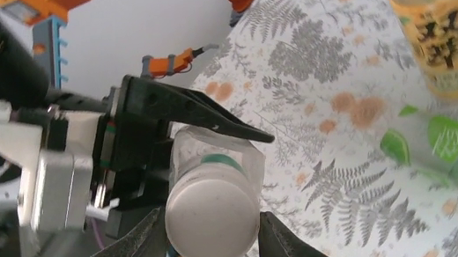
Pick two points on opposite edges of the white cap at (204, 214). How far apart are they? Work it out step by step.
Actual size ≈ 3.6 cm
Endpoints: (166, 214), (258, 214)
Apparent size = 258 − 166 = 92 px
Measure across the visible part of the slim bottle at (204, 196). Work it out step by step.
Actual size ≈ 3.4 cm
Endpoints: (170, 193), (258, 202)
Apparent size = √((258 − 170)² + (202 − 193)²) = 88 px
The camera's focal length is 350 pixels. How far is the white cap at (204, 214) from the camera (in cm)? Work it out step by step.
Distance = focal length × actual size / apparent size = 350 × 3.6 / 92 = 13.7 cm
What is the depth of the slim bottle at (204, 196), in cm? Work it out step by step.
Distance = focal length × actual size / apparent size = 350 × 3.4 / 88 = 13.5 cm
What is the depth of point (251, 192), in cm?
13.9
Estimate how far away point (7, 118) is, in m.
0.153
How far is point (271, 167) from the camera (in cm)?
52.3
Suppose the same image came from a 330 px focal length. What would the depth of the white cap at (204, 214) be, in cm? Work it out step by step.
Distance = focal length × actual size / apparent size = 330 × 3.6 / 92 = 12.9 cm
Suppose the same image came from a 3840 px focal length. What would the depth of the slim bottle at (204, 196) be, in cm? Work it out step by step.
Distance = focal length × actual size / apparent size = 3840 × 3.4 / 88 = 148.4 cm
